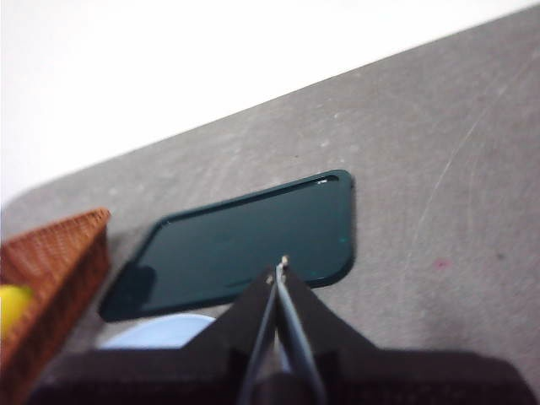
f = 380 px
- Specify the displacement of the fingertips to the lemon at pixel 9,306, resolved along the gripper's left-right, up-down and forward-back axes.
- left by 258 mm, down by 156 mm, forward by 202 mm
